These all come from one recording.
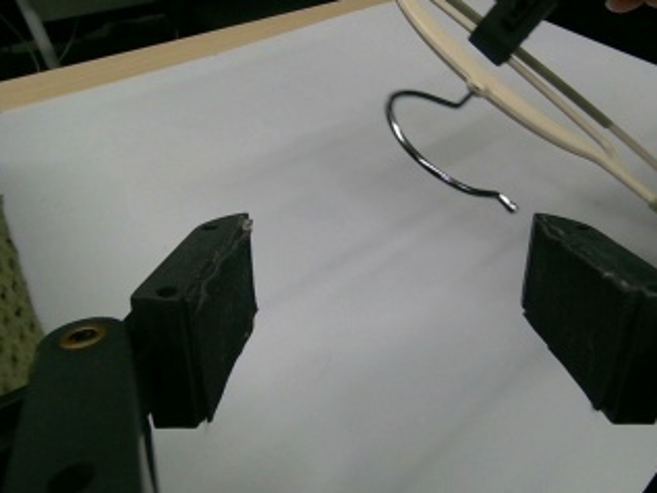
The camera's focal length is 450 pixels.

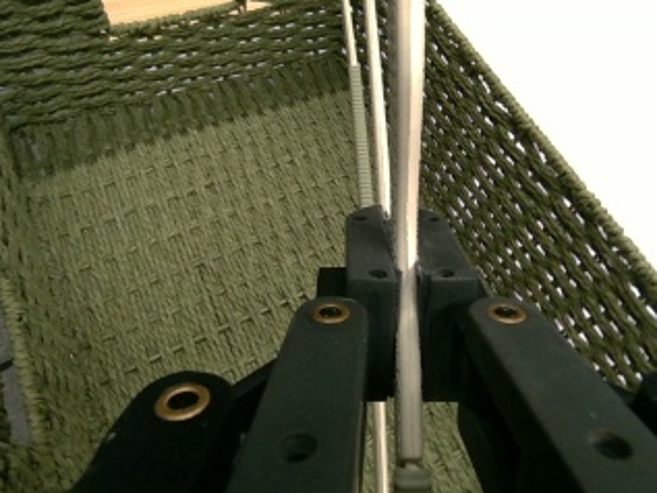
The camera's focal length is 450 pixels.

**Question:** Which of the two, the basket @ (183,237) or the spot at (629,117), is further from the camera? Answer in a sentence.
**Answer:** My answer is the spot at (629,117).

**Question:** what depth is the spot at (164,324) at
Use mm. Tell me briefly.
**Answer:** Close to 274 millimetres.

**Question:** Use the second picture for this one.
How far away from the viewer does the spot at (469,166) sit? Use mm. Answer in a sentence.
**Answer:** It's roughly 278 millimetres from the lens.

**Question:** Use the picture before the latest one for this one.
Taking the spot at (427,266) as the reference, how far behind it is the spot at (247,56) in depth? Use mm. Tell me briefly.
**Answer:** Roughly 193 millimetres.

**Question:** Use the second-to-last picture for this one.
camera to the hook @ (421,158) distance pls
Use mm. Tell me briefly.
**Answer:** 358 millimetres or so.

